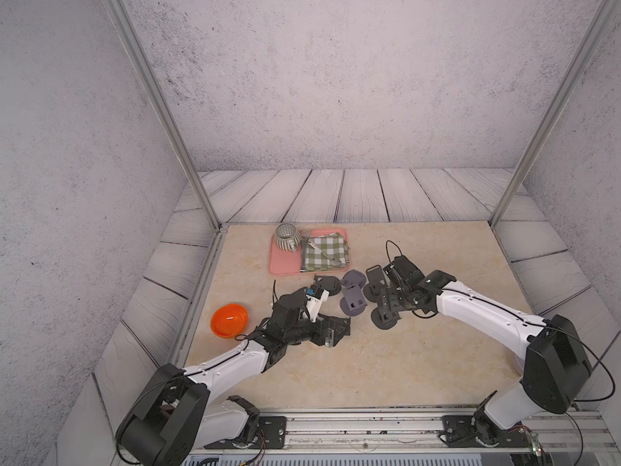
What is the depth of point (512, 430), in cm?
74.4
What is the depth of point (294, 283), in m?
1.047
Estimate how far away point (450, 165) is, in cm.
106.9
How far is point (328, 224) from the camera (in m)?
1.249
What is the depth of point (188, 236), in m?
1.064
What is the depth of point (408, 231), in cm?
122.5
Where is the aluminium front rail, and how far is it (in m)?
(578, 436), 0.742 m
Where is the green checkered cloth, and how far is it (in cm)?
(334, 246), 114.4 cm
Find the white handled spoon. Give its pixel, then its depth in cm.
(337, 263), 107.8 cm
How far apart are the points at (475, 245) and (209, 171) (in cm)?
106.7
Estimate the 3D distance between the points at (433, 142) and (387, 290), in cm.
55.4
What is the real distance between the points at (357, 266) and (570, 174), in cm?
71.1
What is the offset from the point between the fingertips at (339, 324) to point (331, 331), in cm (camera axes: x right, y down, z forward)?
-2.1, -0.9, -10.0
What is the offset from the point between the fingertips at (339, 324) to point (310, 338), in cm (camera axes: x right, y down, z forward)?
-7.5, 1.2, -8.7
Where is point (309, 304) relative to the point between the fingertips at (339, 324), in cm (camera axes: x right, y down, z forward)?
-7.9, -6.9, -6.4
